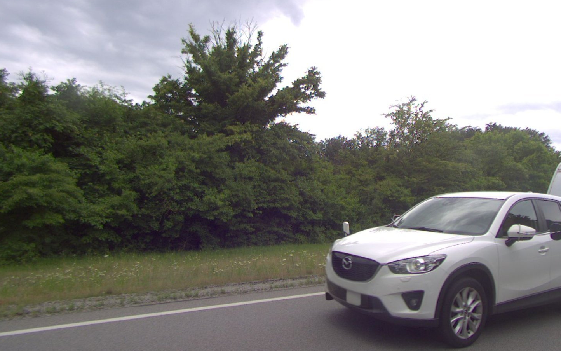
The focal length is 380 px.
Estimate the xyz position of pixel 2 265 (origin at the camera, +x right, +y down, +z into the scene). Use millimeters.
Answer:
(-7694, 2411, 10832)

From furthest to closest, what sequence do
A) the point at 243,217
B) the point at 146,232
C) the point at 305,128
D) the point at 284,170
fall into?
the point at 305,128
the point at 284,170
the point at 243,217
the point at 146,232

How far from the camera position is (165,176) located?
1392 centimetres

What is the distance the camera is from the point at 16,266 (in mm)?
10925

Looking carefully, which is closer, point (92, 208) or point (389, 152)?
point (92, 208)

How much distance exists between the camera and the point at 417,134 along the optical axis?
25101mm

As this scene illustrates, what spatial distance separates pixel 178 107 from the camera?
824 inches

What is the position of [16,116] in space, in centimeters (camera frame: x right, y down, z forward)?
(-932, -198, 1409)

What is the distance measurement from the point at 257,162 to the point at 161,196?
4.44 m

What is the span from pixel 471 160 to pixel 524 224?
25336 millimetres

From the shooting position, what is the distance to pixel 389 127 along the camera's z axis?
27.2 metres

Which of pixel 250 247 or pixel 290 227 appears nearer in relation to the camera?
pixel 250 247

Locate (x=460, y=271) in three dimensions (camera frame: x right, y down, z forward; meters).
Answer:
(2.23, 1.14, 4.58)

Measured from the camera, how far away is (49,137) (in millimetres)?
13892

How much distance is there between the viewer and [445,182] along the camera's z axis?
2862cm

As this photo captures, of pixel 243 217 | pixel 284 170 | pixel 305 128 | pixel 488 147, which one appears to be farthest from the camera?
pixel 488 147

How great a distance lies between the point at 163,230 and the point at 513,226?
45.5 feet

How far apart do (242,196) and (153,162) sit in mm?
4061

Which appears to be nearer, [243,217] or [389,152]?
[243,217]

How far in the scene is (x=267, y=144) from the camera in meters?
18.6

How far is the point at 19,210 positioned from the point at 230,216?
727cm

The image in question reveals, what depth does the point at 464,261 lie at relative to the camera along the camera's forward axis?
4.55 meters

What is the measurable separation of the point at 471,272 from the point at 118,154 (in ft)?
46.5
